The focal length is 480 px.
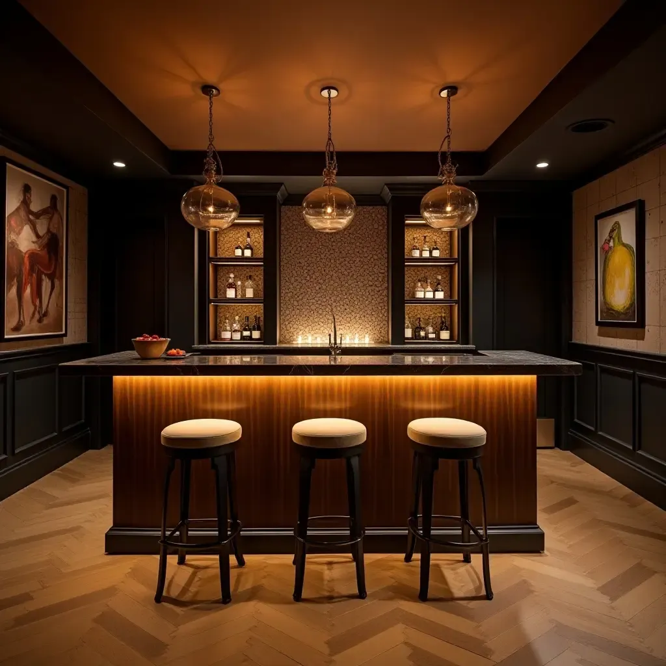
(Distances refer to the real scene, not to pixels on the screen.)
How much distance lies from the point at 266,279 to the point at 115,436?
9.36ft

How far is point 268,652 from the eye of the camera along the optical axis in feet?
6.75

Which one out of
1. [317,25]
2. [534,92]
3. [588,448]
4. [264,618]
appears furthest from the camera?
[588,448]

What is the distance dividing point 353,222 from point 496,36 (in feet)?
10.2

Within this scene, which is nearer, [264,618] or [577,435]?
[264,618]

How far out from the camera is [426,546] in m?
2.43

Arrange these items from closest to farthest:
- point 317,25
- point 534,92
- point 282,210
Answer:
1. point 317,25
2. point 534,92
3. point 282,210

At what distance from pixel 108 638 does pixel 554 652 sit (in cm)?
194

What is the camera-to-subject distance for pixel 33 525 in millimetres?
3355

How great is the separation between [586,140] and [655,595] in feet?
10.9

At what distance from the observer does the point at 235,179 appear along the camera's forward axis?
17.1 ft

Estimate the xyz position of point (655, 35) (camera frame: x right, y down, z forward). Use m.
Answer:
(1.60, -1.48, 2.40)

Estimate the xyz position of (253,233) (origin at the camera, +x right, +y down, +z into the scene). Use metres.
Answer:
(-0.96, -1.19, 5.79)

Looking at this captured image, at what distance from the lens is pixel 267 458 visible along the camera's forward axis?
2963mm

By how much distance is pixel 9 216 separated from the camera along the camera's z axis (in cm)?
389

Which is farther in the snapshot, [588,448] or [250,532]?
[588,448]

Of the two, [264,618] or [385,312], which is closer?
[264,618]

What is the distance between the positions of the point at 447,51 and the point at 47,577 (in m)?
3.90

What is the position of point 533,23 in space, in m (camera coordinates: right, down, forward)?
(1.14, -1.76, 2.74)

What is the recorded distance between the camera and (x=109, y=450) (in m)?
5.31

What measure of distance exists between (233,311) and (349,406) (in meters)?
3.19

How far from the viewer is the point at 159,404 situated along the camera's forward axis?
296cm

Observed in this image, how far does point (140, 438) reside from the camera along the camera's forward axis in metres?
2.96
